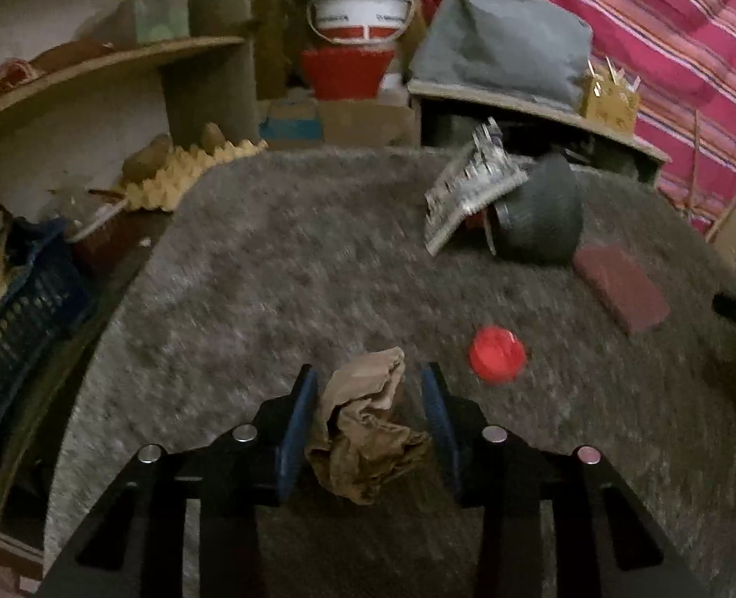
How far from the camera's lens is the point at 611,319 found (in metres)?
0.19

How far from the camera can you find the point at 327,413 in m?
0.11

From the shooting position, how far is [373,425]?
10.4 cm

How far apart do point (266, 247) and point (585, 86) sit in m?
0.90

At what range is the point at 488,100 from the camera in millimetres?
629

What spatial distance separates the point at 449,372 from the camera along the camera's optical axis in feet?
0.54

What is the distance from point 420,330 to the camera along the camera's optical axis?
0.19m

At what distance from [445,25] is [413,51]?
144 millimetres

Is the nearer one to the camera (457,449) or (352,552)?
(457,449)

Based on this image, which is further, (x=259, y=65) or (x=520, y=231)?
(x=259, y=65)

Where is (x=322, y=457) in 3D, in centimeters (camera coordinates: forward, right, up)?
(10.7, -1.6, -5.7)

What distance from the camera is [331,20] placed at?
25.93 inches

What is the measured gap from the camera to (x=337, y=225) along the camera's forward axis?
263 mm

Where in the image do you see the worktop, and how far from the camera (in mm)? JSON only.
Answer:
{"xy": [274, 284], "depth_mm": 211}

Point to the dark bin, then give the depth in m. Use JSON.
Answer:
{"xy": [537, 221], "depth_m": 0.204}

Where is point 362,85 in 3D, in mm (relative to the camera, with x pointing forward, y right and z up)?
(639, -13, 494)

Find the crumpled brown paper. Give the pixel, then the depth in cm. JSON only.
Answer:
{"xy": [366, 432], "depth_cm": 10.3}

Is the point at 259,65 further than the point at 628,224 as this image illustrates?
Yes

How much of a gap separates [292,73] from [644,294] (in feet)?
3.33
